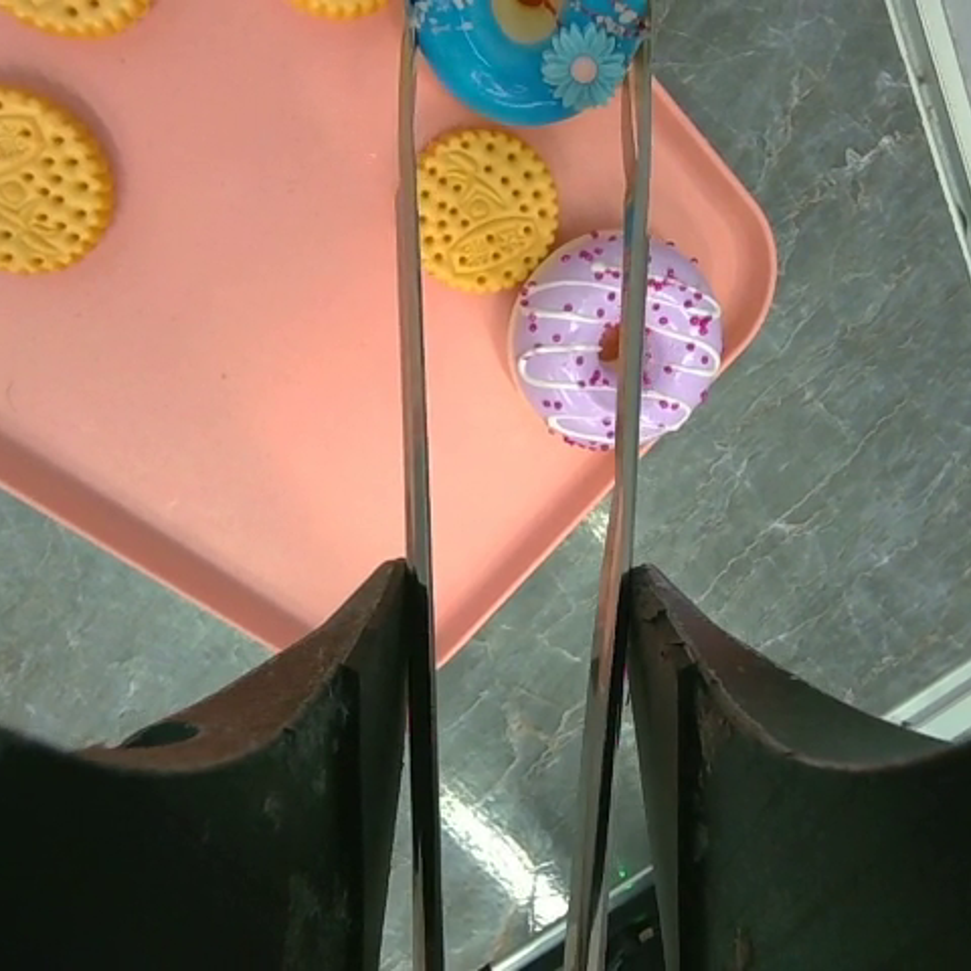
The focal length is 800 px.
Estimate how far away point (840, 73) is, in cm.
25.9
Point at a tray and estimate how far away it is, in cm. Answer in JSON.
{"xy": [185, 393], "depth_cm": 24.8}
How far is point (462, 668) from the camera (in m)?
0.31
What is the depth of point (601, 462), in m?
0.28
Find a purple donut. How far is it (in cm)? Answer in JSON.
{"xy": [567, 304], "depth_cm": 23.3}
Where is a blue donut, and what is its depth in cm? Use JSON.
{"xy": [526, 61], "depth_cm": 19.7}
